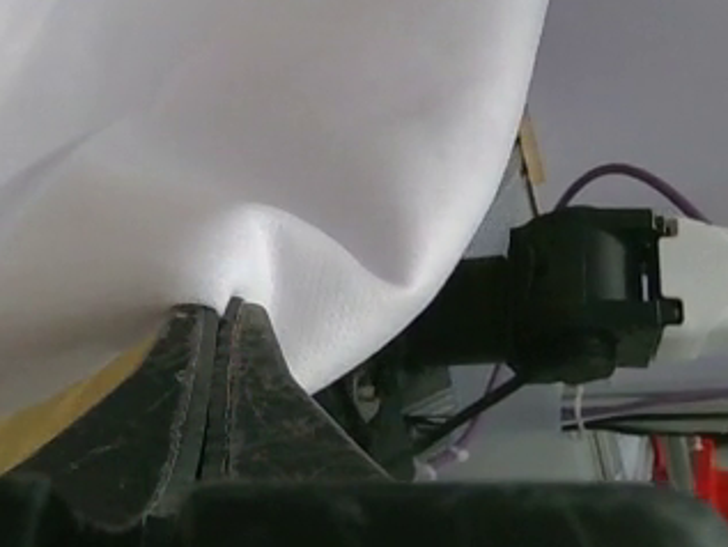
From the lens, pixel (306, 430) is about 9.0 cm away.
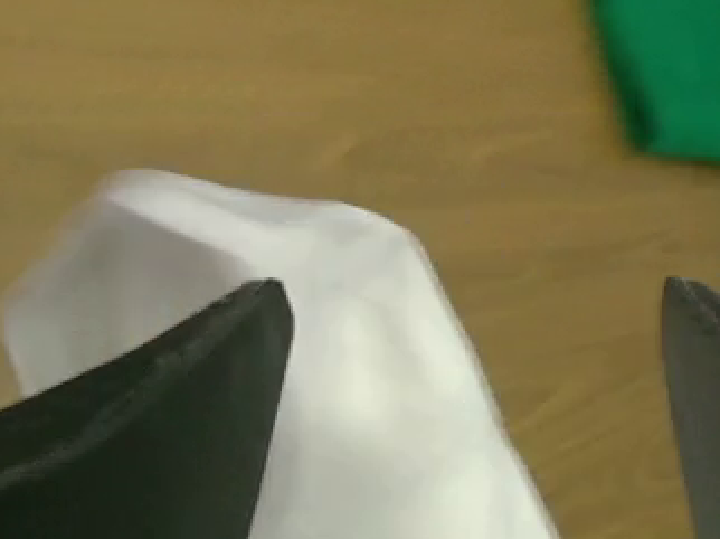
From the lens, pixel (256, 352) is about 13.6 cm away.
